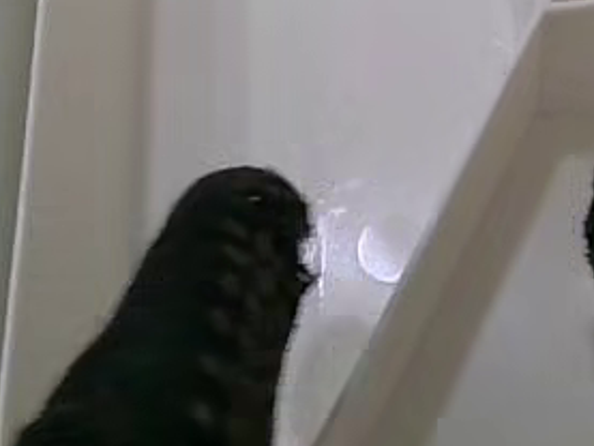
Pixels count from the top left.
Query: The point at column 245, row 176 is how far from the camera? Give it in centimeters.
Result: It's roughly 9.3 centimeters from the lens.
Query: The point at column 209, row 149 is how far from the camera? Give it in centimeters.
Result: It's roughly 17.0 centimeters from the lens.
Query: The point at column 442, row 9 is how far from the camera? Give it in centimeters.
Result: It's roughly 16.4 centimeters from the lens.
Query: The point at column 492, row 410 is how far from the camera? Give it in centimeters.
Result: It's roughly 12.4 centimeters from the lens.
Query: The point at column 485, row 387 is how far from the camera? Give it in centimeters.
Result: It's roughly 12.5 centimeters from the lens.
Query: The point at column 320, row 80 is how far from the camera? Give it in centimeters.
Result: It's roughly 16.9 centimeters from the lens.
